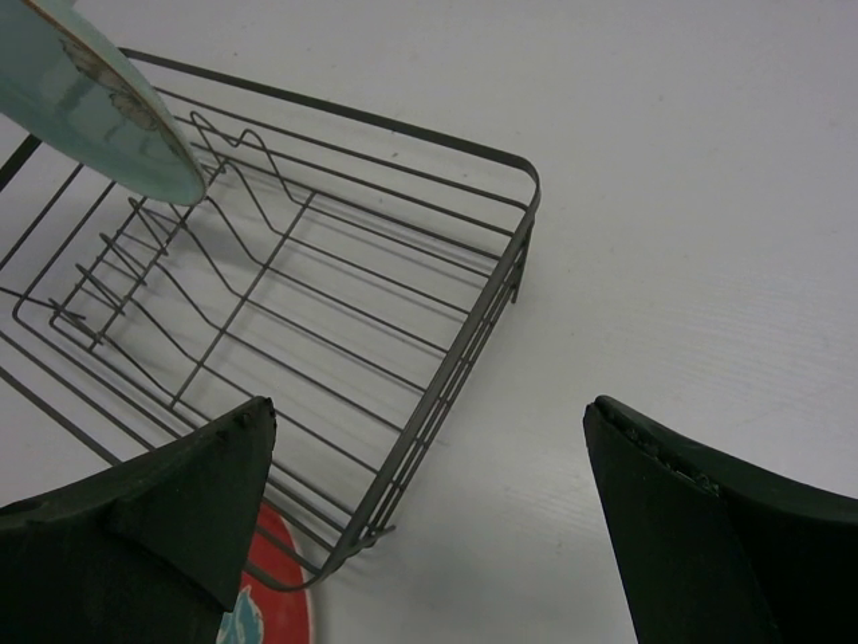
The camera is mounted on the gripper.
Query: Which side, left or right, should the arm veer to avoid clipping the mint green plate located at x=70, y=87?
Result: right
Query: If an object sitting exactly at the photo's centre swapped places with the red plate located at x=266, y=616, which way would that object move, left or right?
Result: left
